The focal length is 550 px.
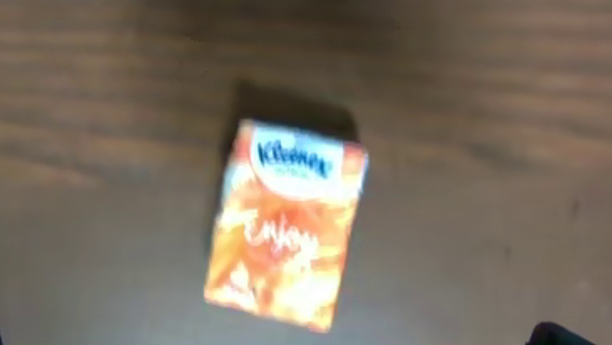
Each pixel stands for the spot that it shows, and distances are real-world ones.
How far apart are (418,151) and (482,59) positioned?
2.02 inches

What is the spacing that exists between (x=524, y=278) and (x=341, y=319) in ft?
0.272

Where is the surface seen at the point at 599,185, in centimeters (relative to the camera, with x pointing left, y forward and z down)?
(-13.1, 25.4, 0.5)

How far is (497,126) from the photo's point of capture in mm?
252

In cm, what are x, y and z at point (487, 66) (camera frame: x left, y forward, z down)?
(-8.2, 25.3, -4.8)

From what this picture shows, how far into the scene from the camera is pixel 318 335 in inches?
9.51

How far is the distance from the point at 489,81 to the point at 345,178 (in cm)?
9.0

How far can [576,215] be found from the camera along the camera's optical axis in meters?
0.253

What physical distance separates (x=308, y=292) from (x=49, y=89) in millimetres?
146

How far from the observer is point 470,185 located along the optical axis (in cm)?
25.0

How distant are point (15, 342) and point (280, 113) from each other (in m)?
0.155

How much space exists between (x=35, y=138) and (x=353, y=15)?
0.154 meters

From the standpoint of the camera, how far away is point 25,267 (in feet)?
0.762

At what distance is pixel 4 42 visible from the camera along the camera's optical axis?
23.5 centimetres

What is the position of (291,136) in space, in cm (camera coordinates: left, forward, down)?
(0.6, 21.3, -1.4)

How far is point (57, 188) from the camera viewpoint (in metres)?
0.235

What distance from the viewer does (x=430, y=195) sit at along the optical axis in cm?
24.8

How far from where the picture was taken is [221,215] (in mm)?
211
